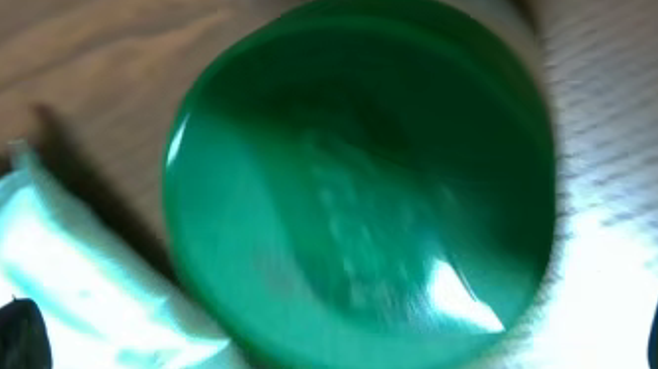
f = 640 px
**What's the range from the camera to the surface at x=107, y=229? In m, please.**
Roughly 0.215 metres

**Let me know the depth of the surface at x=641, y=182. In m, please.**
Roughly 0.169 metres

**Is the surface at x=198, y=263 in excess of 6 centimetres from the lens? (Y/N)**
Y

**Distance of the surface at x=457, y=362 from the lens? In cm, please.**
Roughly 10.5 centimetres

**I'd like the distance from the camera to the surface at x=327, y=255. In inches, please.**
Roughly 4.1 inches

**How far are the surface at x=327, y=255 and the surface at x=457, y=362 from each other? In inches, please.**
Roughly 1.1 inches

